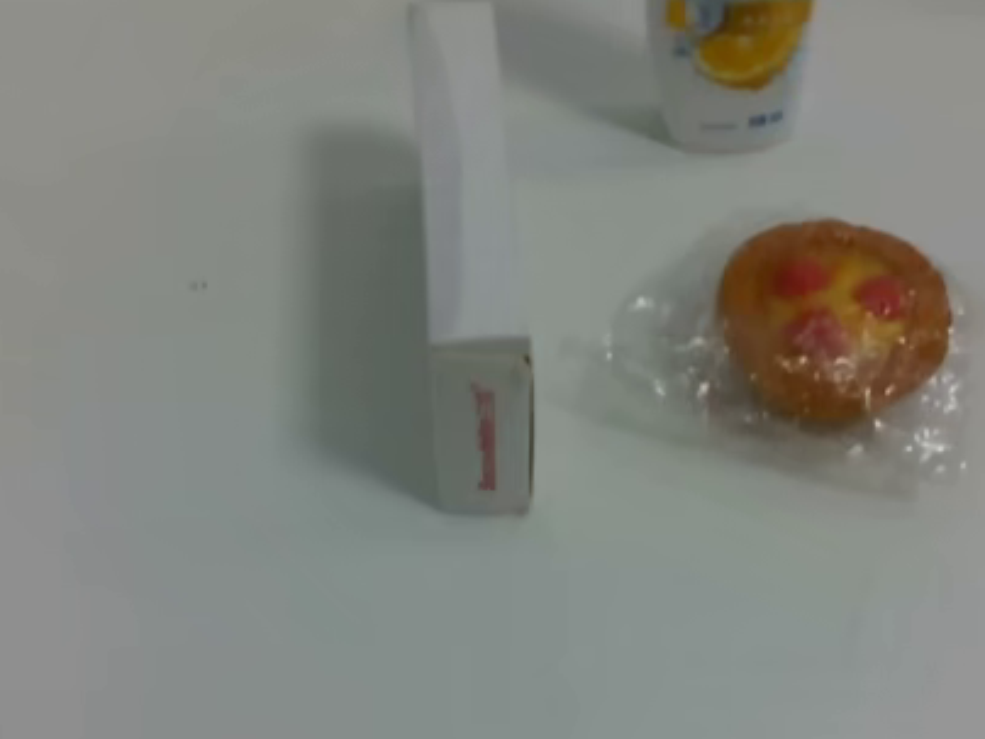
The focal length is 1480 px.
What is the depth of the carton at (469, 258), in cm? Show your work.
Actual size ≈ 2.6 cm
Opposite edges: (426, 260), (518, 256)
Size in the image = √((518 - 426)² + (260 - 256)²) = 92 px
Depth = focal length · actual size / size in the image = 1480 · 2.6 / 92 = 41.8 cm
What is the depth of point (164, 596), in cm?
42.6
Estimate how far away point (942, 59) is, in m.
0.585
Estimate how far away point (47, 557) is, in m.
0.436
